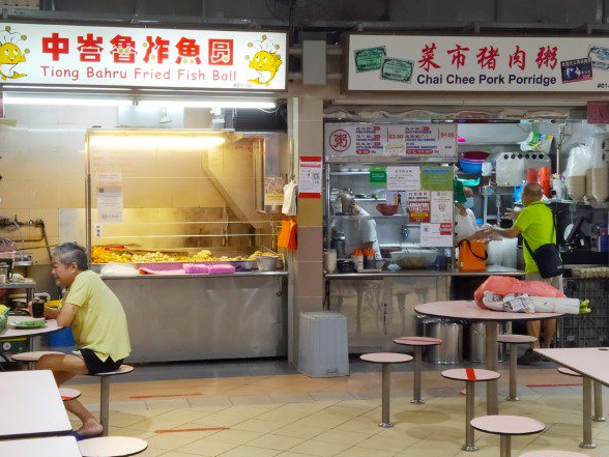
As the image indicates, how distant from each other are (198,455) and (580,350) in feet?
8.73

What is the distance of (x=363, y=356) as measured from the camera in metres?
6.96

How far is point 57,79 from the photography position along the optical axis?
844 cm

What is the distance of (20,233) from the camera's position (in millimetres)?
11452

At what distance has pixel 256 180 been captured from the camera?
1002 centimetres

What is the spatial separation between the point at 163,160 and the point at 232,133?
0.84 meters

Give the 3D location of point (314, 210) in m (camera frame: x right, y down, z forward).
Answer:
(0.10, -0.18, 9.28)

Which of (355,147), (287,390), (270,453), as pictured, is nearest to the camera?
(270,453)

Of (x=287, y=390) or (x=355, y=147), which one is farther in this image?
(x=355, y=147)

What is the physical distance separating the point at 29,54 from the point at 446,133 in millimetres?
4426

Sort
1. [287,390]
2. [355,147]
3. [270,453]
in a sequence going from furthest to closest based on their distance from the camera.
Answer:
1. [355,147]
2. [287,390]
3. [270,453]

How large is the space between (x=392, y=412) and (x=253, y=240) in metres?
3.22

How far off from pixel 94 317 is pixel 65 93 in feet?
10.5

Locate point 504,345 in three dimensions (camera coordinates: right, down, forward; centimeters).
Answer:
(219, 128, 990)

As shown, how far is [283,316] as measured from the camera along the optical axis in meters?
9.58

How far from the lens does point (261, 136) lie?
32.0 feet

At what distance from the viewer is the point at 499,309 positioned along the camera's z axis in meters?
6.95

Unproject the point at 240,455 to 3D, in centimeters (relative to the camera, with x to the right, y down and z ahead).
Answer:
(-44, 158, 629)

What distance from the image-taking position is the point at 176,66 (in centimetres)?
864

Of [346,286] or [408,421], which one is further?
[346,286]

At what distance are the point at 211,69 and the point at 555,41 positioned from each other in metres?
3.53

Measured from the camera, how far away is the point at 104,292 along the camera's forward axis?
6350 mm

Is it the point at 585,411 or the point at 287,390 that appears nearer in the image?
the point at 585,411
